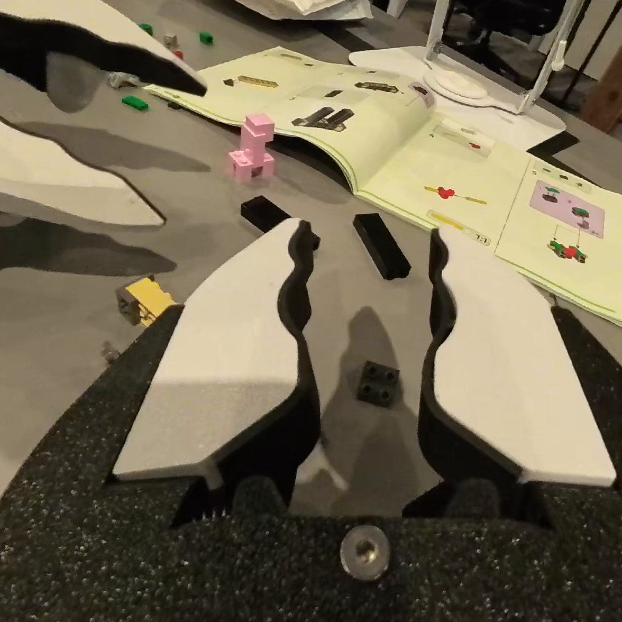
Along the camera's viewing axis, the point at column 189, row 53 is 38.3 centimeters out.
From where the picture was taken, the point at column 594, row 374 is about 7.2 centimeters away.
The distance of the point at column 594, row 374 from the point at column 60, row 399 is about 17.6 centimeters.
